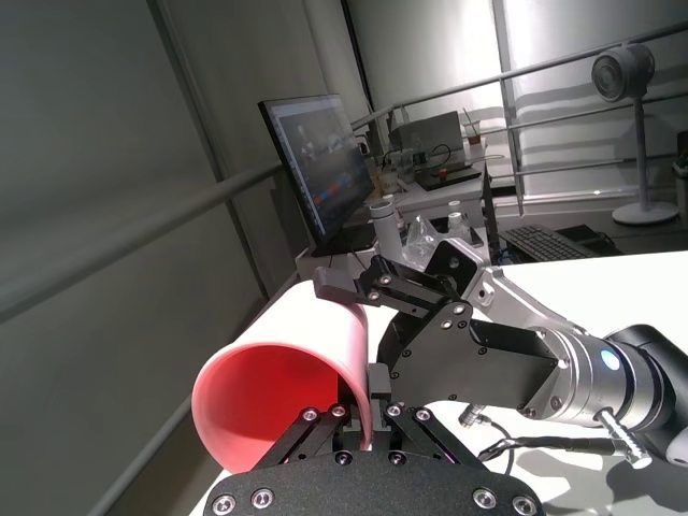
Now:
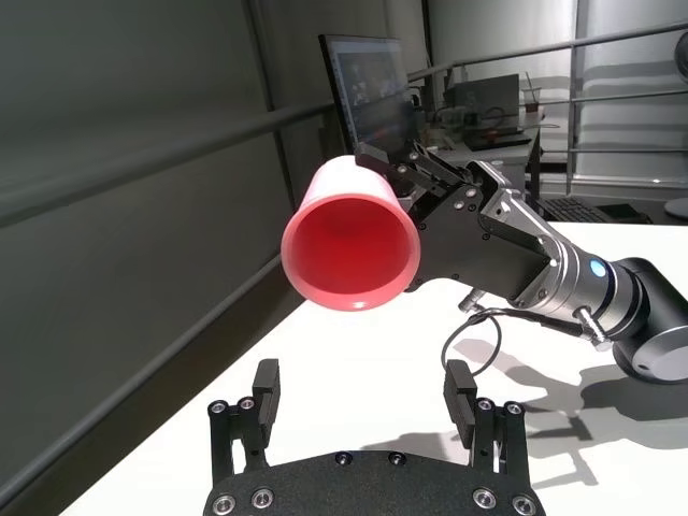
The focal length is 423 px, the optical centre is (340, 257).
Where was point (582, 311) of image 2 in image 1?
[603, 414]
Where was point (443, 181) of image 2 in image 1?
[423, 300]
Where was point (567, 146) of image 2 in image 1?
[512, 170]
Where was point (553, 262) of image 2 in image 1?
[561, 364]
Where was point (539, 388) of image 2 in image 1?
[558, 479]
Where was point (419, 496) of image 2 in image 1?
on the gripper
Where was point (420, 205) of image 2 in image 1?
[400, 324]
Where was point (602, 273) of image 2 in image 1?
[616, 365]
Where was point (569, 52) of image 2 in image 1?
[498, 84]
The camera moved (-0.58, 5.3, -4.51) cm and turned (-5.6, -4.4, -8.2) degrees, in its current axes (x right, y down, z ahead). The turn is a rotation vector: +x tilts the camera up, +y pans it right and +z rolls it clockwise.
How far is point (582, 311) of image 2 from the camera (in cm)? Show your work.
Match in image 1: (603, 414)
Lens distortion: small
Without the rotation = (603, 414) rotated by (5.6, 4.4, 8.2) degrees = (617, 413)
Parallax in y = 413 - 311 = 102 px
Pixels from centre = 413 - 257 = 156 px
Depth = (focal length * move down - pixels from centre * move ahead) / parallax = (423 * 5.3 - 156 * (-4.51)) / 102 = (2241.9 - (-703.56)) / 102 = 2945.46 / 102 = 28.9 cm
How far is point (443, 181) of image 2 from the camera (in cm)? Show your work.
Match in image 1: (423, 300)
Lens distortion: small
Without the rotation = (423, 300) rotated by (5.6, 4.4, 8.2) degrees = (452, 273)
Parallax in y = 273 - 181 = 92 px
Pixels from centre = 273 - 257 = 16 px
Depth = (focal length * move down - pixels from centre * move ahead) / parallax = (423 * 5.3 - 16 * (-4.51)) / 92 = (2241.9 - (-72.16)) / 92 = 2314.06 / 92 = 25.2 cm
